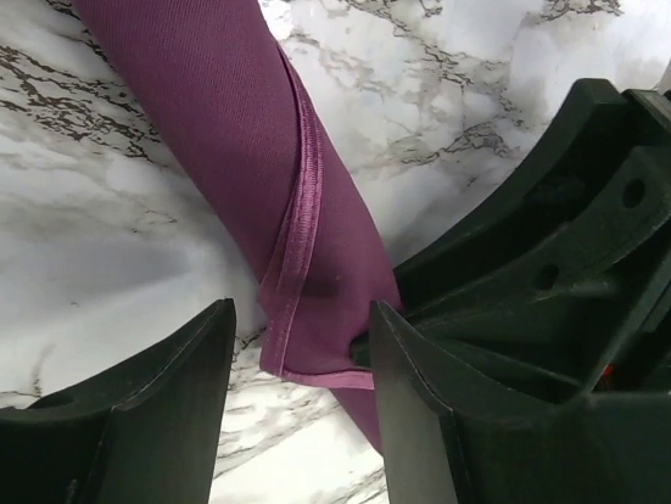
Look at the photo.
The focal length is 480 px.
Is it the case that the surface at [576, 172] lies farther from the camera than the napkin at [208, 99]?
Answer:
Yes.
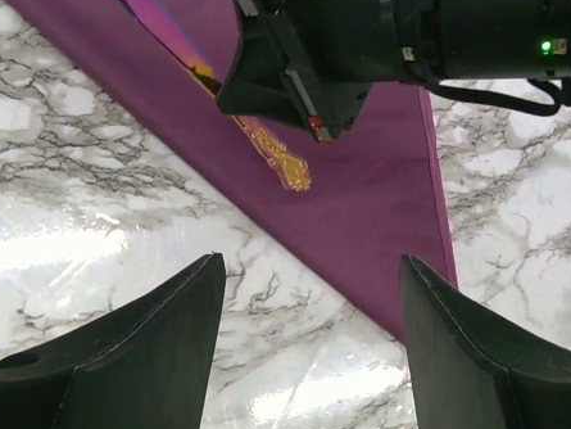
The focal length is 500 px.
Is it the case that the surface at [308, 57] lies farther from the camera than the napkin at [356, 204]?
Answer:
No.
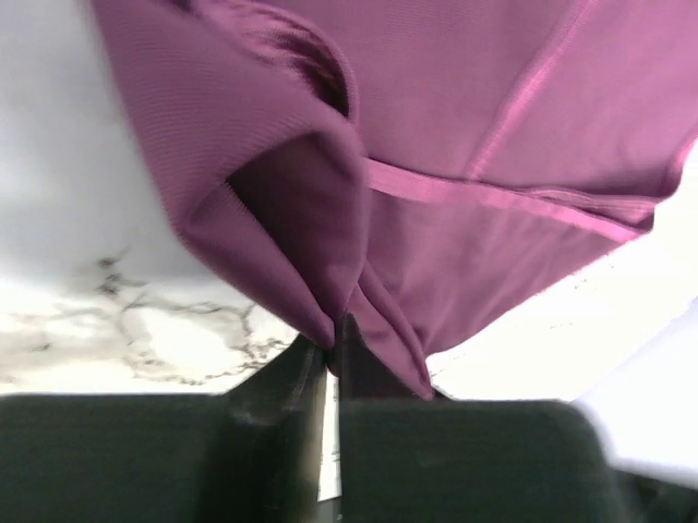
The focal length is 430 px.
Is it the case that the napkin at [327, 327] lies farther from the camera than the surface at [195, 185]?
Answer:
Yes.
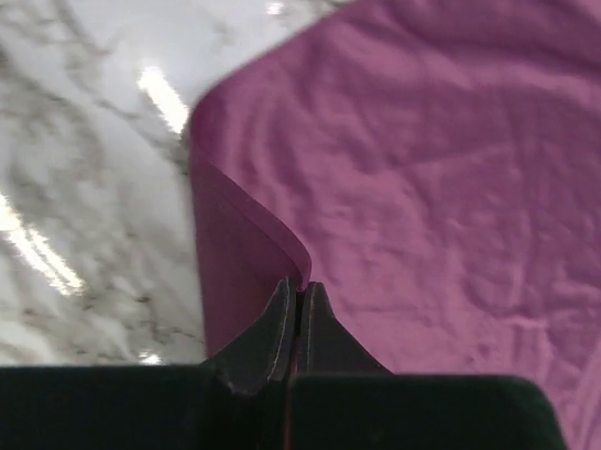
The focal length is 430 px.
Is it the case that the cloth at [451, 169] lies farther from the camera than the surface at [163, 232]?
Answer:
Yes.
